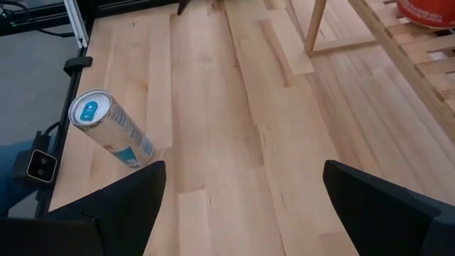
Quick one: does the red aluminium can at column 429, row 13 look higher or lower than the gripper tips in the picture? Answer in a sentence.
In the picture, the red aluminium can at column 429, row 13 appears higher than the gripper tips.
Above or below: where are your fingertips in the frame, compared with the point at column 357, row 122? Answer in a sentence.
In the frame, the fingertips are below the point at column 357, row 122.
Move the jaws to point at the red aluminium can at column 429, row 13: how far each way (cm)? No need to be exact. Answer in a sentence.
For the TCP to aim directly at the red aluminium can at column 429, row 13, the required in-plane correction is 18 cm right and 8 cm up.
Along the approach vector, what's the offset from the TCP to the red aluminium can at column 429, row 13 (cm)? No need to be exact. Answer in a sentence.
The forward offset of the red aluminium can at column 429, row 13 from the gripper's fingertips along the tool axis is 14 cm.
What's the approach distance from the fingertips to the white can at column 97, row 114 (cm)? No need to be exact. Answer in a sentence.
Only counting the approach direction, the white can at column 97, row 114 is forward of the fingertip plane by 15 cm.
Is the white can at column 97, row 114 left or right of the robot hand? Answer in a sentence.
With the gripper as reference, the white can at column 97, row 114 sits to the left.
